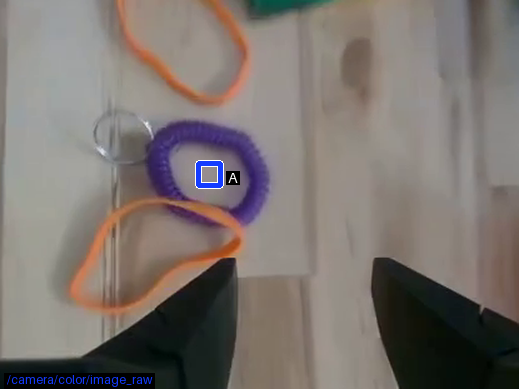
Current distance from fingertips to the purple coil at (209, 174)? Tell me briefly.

The separation between the fingertips and the purple coil at (209, 174) measures 8.6cm.

